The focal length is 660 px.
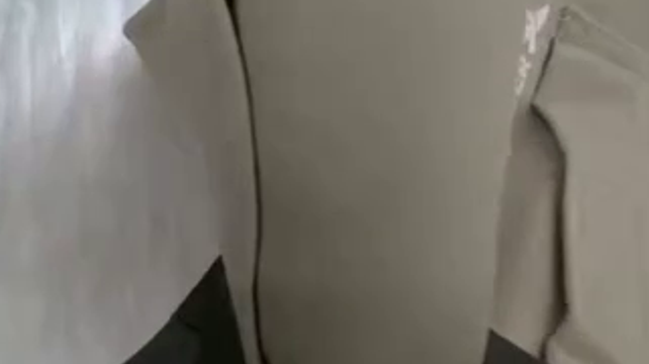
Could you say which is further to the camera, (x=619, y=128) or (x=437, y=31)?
(x=619, y=128)

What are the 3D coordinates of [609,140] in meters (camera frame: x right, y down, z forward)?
(0.087, -0.013, 0.215)

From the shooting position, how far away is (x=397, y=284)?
0.065 metres

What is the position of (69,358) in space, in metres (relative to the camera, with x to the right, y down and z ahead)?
(-0.066, 0.046, 0.164)

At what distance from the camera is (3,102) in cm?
15.5

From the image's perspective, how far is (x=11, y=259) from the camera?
6.18 inches

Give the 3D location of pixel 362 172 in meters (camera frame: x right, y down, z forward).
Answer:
(0.004, -0.001, 0.064)

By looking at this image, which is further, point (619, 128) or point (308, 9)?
point (619, 128)

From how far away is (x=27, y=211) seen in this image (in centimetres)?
15.7

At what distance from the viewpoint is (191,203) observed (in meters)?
0.172

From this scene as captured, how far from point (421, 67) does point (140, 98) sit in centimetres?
11.7

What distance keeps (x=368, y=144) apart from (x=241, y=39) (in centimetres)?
1.6

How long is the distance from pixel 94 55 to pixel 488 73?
0.124 m

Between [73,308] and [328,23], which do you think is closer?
[328,23]

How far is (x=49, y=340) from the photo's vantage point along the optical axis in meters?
0.162

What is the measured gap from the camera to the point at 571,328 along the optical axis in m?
0.209

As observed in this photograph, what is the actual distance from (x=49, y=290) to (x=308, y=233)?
119 mm

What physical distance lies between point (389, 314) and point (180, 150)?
116 millimetres

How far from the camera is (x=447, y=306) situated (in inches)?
2.58

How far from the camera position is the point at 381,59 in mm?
63
